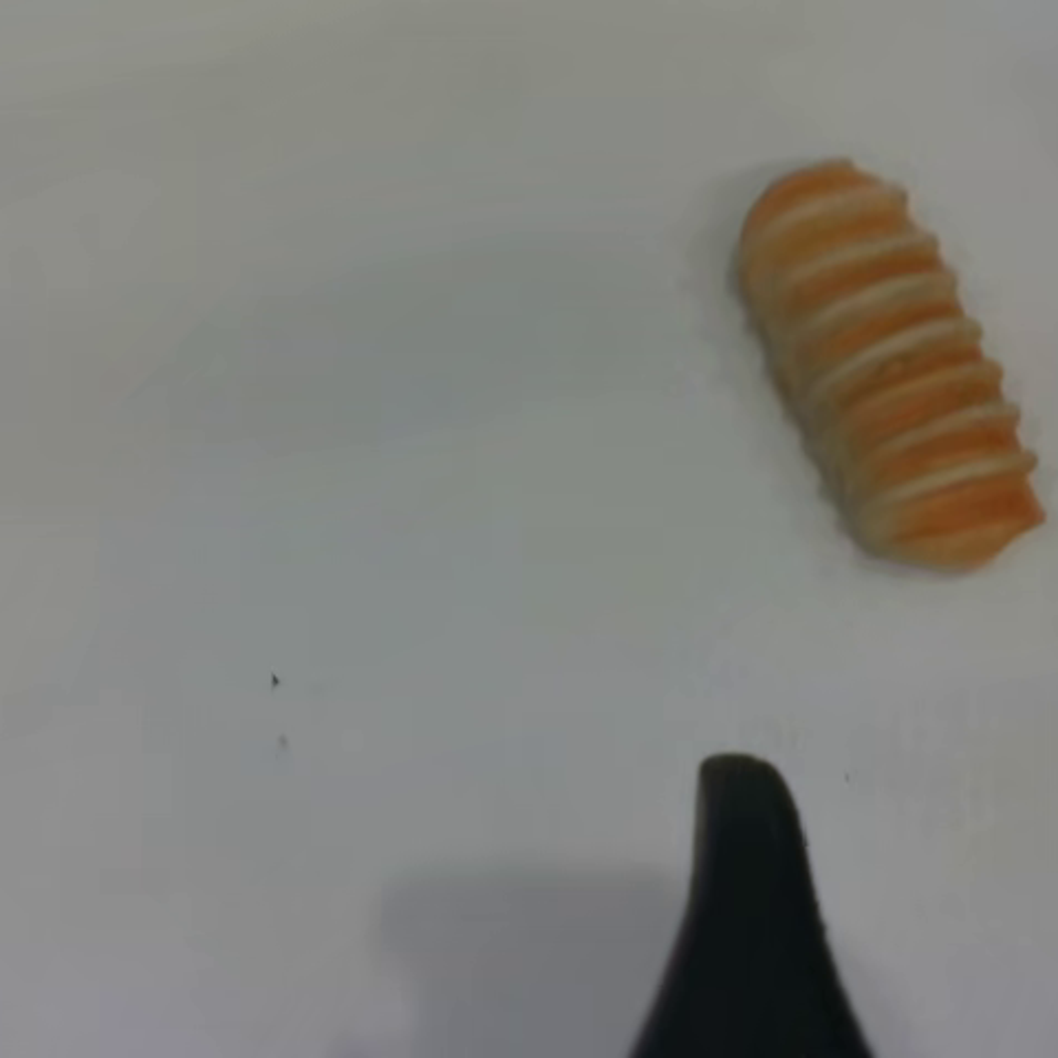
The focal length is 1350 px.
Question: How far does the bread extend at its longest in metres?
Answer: About 0.145 m

